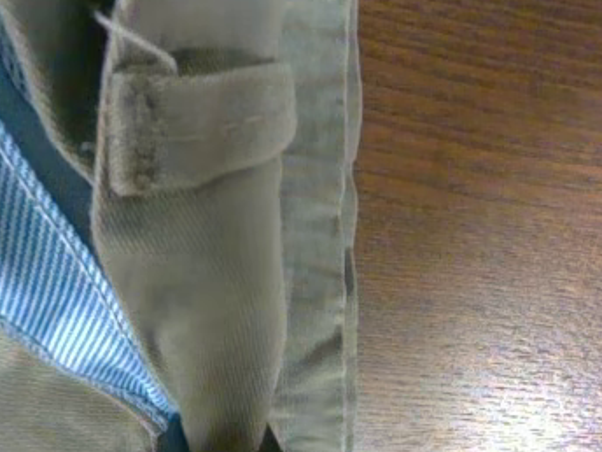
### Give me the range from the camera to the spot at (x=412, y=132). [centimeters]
17.1 cm

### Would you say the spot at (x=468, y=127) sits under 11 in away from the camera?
yes

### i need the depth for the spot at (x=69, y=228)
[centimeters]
14.9 cm

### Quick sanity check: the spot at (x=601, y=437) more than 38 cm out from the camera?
no

